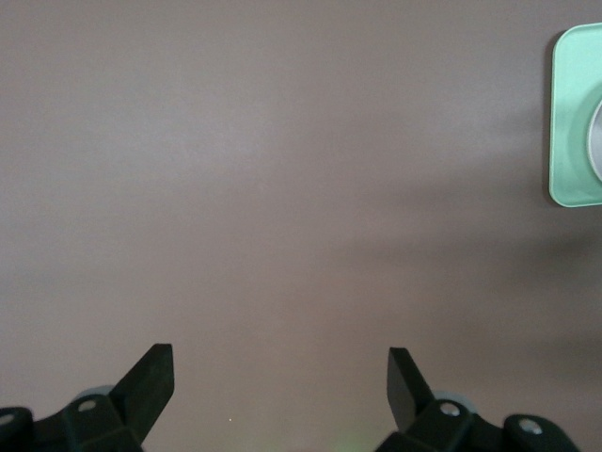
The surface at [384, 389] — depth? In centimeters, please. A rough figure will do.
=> 64 cm or so.
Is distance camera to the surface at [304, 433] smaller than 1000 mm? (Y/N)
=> Y
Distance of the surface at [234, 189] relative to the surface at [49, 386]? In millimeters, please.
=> It's about 493 mm.
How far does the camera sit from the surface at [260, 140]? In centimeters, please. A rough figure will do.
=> I'd say 57 cm.
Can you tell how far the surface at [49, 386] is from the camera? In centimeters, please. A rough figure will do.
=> Around 65 cm.
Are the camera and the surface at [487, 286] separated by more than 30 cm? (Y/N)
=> Y
